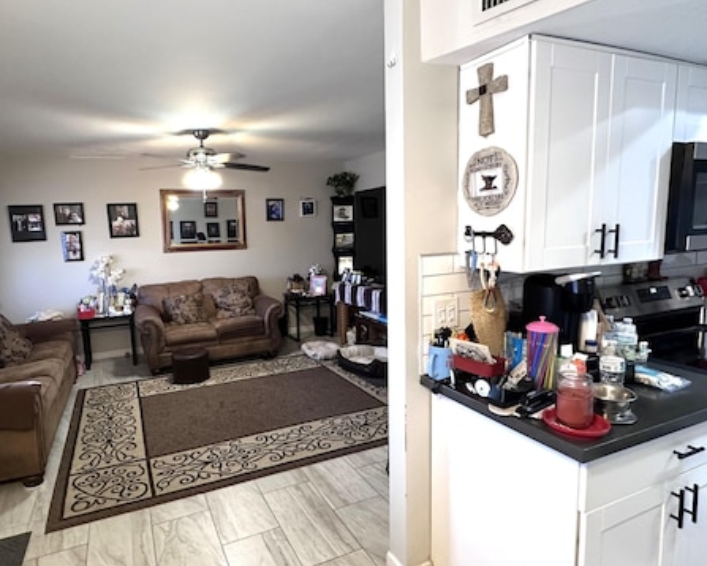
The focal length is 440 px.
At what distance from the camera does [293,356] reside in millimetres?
5148

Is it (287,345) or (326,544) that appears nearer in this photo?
(326,544)

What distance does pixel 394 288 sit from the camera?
1764 millimetres

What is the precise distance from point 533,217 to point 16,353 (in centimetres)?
411

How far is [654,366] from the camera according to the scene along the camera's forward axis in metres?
1.89

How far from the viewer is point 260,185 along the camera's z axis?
5.82 meters

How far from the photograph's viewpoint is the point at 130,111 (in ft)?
10.1

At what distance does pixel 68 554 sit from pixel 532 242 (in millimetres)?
2483

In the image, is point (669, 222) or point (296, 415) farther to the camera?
point (296, 415)

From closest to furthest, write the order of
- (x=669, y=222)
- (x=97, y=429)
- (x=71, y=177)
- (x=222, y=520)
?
(x=669, y=222) < (x=222, y=520) < (x=97, y=429) < (x=71, y=177)

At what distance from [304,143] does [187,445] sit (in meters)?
3.16

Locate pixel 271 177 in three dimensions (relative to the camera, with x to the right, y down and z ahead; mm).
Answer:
(-1117, -1412, 5873)

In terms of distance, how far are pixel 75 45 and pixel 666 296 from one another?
314cm

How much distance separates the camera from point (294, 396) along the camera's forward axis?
393cm

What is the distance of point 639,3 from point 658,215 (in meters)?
0.92

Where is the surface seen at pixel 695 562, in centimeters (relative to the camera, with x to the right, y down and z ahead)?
(116, 95, 161)

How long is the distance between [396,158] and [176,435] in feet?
8.64

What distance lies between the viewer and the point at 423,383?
1801 mm

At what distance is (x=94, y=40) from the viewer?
6.36ft

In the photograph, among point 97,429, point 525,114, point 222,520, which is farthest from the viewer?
point 97,429

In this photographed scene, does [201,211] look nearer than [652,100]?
No

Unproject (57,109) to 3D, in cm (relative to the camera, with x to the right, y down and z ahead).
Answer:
(-208, -122, 298)

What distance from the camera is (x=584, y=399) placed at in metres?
1.34
